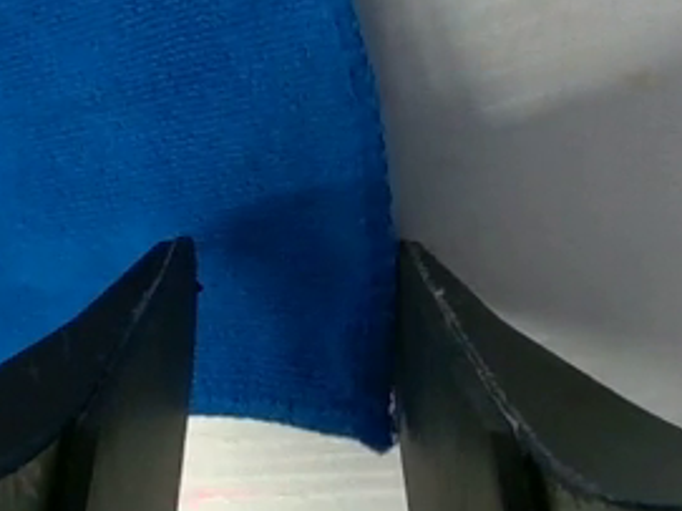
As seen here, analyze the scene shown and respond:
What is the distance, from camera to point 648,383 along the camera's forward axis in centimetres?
14.5

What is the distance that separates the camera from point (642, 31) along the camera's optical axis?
0.393ft

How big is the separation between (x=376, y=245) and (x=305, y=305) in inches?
0.75

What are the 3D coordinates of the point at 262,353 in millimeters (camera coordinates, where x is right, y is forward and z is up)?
(-13, 171, -16)

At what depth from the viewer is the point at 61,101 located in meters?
0.168

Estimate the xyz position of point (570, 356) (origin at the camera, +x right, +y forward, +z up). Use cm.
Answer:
(3.3, 14.8, -1.4)

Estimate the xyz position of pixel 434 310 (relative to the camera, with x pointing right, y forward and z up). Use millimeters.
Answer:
(11, 116, -6)

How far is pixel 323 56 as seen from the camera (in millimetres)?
139

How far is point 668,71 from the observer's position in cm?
12.1

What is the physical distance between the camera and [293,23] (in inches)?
5.48

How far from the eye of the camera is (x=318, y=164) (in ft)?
0.489

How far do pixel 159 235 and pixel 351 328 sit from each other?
0.038 m

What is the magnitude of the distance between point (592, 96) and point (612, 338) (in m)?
0.036

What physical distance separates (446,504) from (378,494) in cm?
7.9

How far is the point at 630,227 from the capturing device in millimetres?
134

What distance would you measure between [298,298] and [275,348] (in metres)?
0.012

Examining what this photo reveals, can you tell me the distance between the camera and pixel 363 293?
156 millimetres
